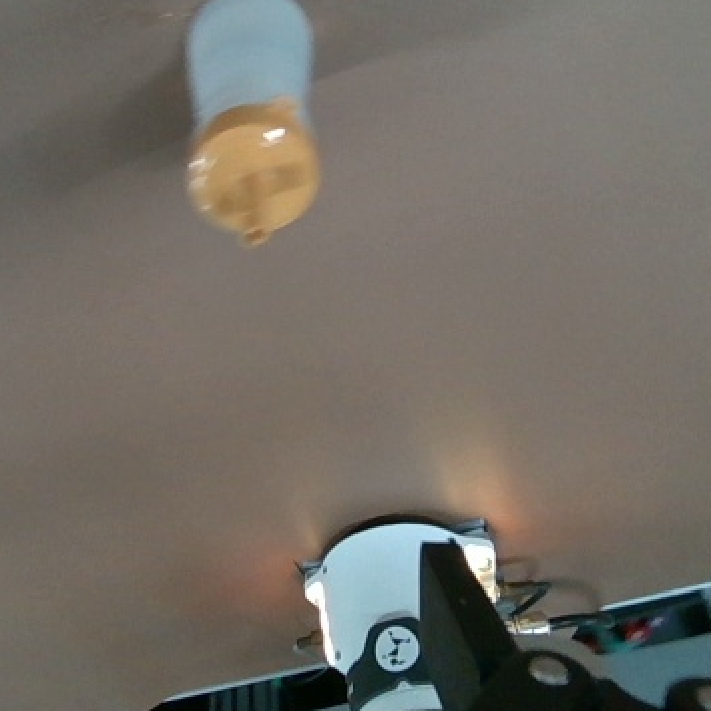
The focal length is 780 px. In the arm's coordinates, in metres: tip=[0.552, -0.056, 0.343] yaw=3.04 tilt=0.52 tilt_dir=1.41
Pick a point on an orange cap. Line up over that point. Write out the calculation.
Orange cap: pixel (254, 173)
Where the gripper would land: (225, 136)
Error right in the image ≈ 0.013 m
Error up in the image ≈ -0.015 m
Image right, in the arm's axes = (cos(yaw), sin(yaw)) = (cos(3.04), sin(3.04)) = (-0.995, 0.101)
Image up, in the arm's axes = (-sin(yaw), cos(yaw)) = (-0.101, -0.995)
Move = error right × image right + error up × image up = 0.013 × (-0.995, 0.101) + (-0.015) × (-0.101, -0.995) = (-0.011, 0.016) m
New position = tip + move = (0.552, -0.056) + (-0.011, 0.016) = (0.541, -0.040) m
Length of the move = √((-0.011)² + 0.016²) = 0.019 m
Lined up to begin with (within 0.02 m)? 0.019 < 0.02, so yes
